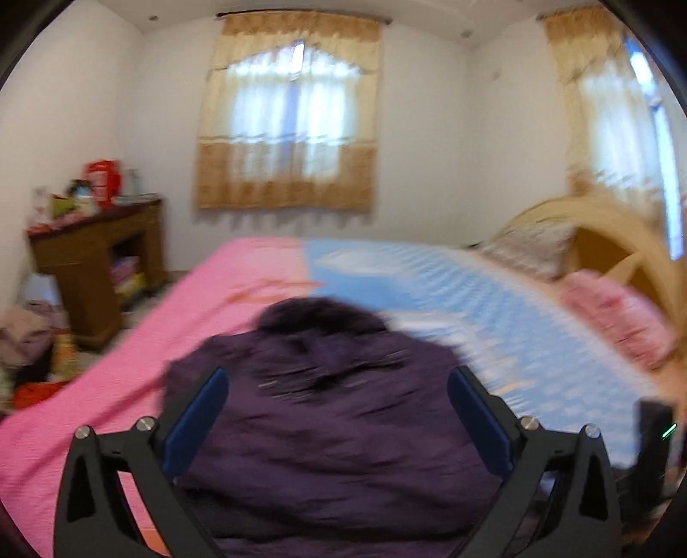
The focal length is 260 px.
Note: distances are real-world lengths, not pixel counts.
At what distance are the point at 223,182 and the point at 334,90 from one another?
1178 millimetres

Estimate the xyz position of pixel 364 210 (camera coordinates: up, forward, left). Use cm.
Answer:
(69.1, 211.3, -23.2)

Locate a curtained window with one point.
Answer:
(287, 119)

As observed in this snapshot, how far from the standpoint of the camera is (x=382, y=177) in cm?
206.5

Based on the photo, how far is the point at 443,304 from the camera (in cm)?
74.9

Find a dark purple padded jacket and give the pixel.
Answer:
[335,429]

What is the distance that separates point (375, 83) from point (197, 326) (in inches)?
90.25

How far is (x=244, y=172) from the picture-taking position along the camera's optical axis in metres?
1.824

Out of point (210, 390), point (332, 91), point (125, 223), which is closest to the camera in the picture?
point (210, 390)

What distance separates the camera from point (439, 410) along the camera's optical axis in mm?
331

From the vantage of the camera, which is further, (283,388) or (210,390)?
(283,388)

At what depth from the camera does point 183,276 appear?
2072mm

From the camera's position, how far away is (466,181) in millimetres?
2172

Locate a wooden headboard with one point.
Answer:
[623, 240]

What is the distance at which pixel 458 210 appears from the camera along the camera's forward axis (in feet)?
7.411

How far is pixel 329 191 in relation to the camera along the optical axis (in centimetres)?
200.7

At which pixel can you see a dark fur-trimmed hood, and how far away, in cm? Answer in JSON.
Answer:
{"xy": [321, 313], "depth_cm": 49.6}

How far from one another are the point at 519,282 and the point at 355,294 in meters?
0.826

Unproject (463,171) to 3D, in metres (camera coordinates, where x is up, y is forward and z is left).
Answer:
(1.176, 2.126, -1.219)

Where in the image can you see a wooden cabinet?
[95, 265]

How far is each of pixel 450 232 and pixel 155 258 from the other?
104.20 inches

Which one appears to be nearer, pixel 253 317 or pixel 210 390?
pixel 210 390
